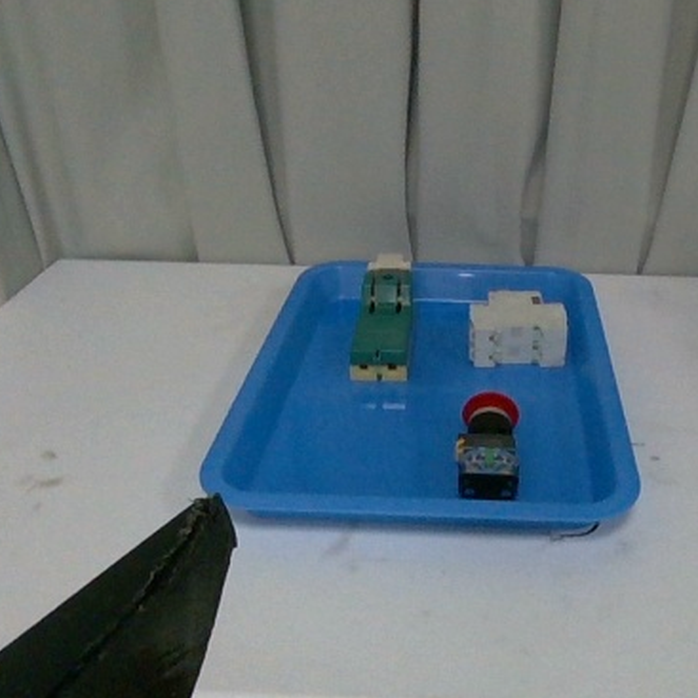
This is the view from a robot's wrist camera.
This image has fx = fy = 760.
| the blue tray located at x=309, y=451 forward offset from the gripper tips along the approach axis | 33.5 centimetres |
| the blue tray located at x=309, y=451 side relative to gripper (left/right) | Left |
| the button located at x=491, y=442 approach-axis distance ahead of gripper | 30.5 centimetres |
